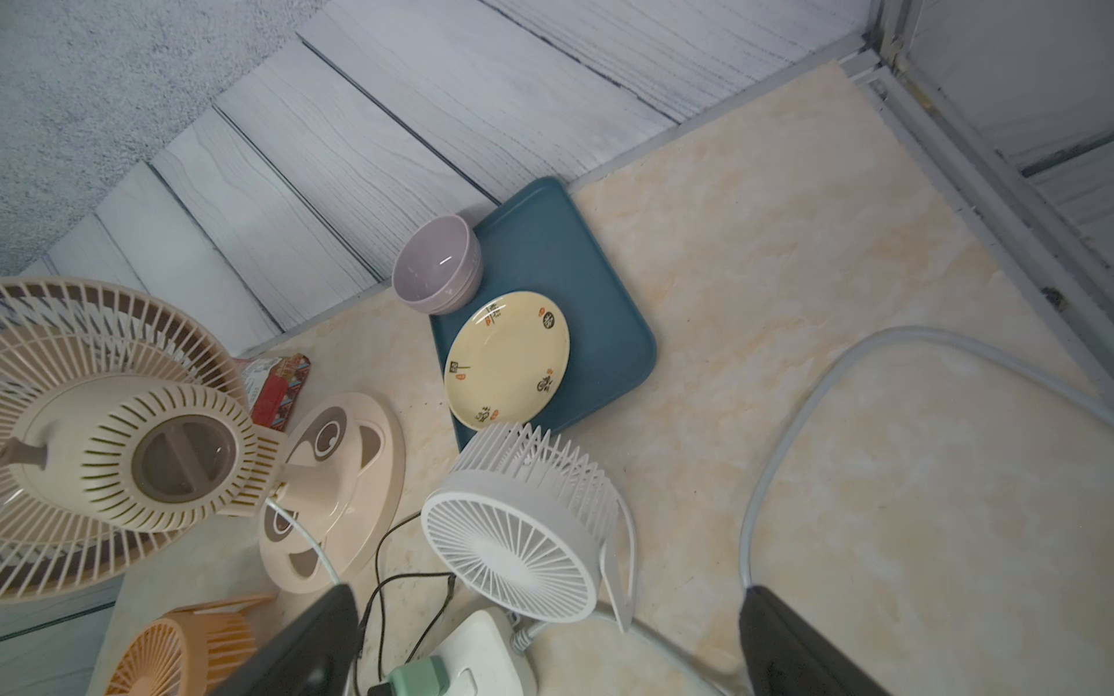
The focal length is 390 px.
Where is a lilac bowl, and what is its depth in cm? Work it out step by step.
Position in the image: (436, 265)
Edges: (394, 289), (480, 246)
Size in pixels = sqrt((480 - 394)^2 + (289 - 246)^2) = 96 px
True size: about 11.5 cm
Depth = focal length * true size / size in pixels = 390 * 11.5 / 96 = 46.7 cm
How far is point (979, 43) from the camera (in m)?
0.312
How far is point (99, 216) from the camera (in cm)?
50.0
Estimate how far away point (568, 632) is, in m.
0.301
